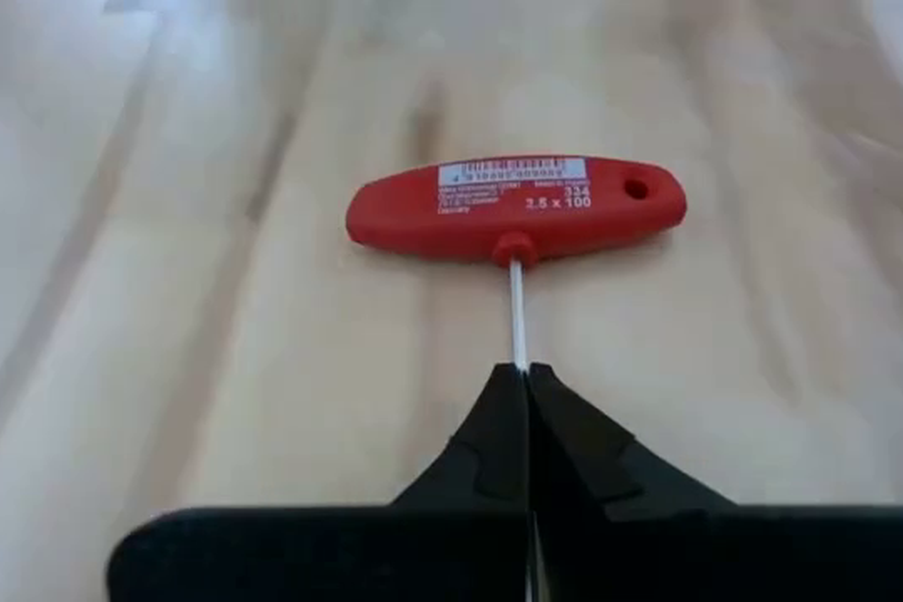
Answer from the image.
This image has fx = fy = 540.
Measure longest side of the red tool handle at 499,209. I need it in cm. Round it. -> Approximately 7 centimetres.
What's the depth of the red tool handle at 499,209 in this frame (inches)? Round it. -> Approximately 4 inches.
